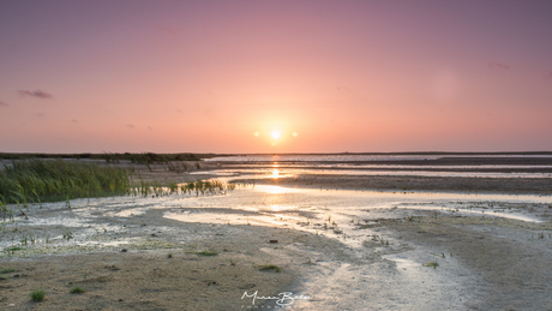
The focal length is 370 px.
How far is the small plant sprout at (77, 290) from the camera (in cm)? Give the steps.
Edge pixels: (69, 290), (84, 290)
Physical size ≈ 24.3 cm
Apparent size = 84 - 69 = 15 px
Depth = focal length * physical size / apparent size = 370 * 24.3 / 15 = 599.4 cm
